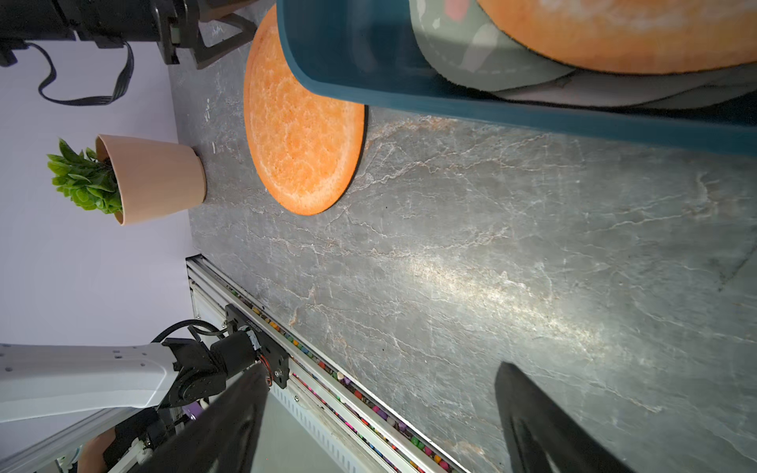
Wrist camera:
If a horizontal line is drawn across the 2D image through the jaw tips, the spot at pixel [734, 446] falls below it.
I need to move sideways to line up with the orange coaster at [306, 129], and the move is 7.9 cm to the left.
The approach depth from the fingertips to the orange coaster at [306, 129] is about 23.6 cm.
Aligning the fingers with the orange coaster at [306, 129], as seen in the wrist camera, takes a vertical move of 5.3 cm up.
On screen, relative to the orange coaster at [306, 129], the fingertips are lower.
